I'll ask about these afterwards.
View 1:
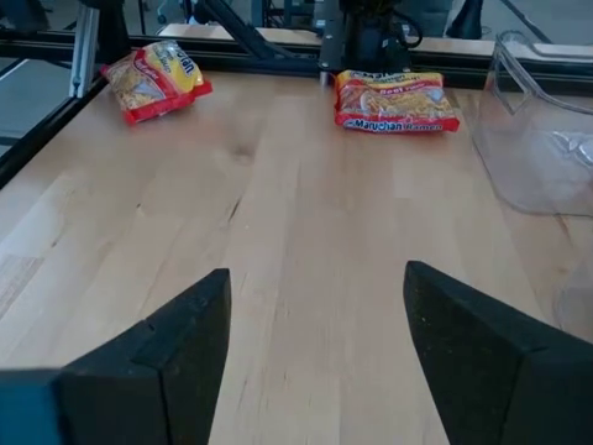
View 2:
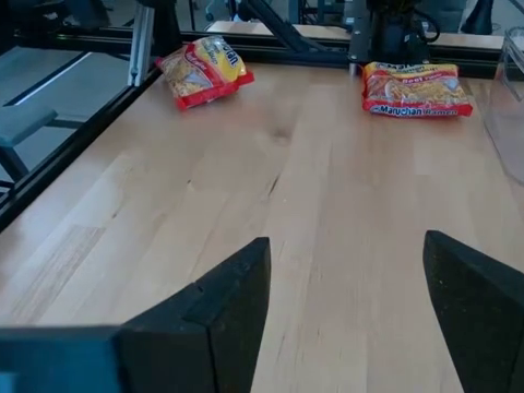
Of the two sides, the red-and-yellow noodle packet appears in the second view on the right.
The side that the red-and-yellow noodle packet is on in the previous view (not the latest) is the right.
